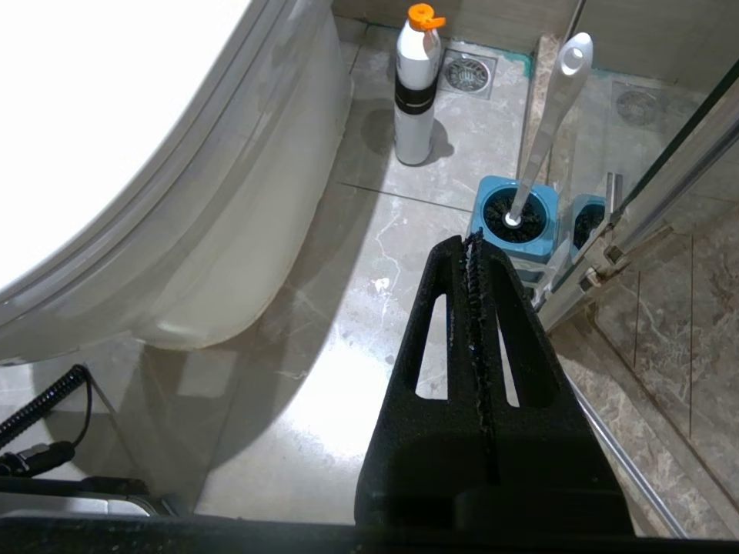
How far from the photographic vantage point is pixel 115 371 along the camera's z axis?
2.282 feet

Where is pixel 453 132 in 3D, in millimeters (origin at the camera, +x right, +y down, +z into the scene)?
(139, -239, 816)

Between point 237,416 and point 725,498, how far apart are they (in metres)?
0.610

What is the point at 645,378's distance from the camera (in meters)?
0.610

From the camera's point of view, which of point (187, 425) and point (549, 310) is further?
point (187, 425)

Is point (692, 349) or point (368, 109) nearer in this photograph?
point (692, 349)

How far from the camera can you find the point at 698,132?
283 millimetres

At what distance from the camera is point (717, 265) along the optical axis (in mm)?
678

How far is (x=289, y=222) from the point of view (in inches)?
26.94

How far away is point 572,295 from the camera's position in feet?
1.587

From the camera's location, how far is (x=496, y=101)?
33.06 inches

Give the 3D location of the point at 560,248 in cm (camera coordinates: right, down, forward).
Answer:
(20.8, -3.2, 52.7)

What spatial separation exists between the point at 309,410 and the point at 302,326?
11.4cm

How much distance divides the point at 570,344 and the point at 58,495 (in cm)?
56.2

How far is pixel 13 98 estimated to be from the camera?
1.082 feet

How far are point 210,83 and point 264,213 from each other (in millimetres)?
274

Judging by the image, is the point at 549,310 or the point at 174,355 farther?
the point at 174,355

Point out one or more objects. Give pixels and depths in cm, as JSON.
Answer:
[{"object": "brush", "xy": [550, 116], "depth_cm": 39.3}, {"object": "cleaner", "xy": [416, 92], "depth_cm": 64.9}, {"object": "holder", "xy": [518, 218], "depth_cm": 57.0}]
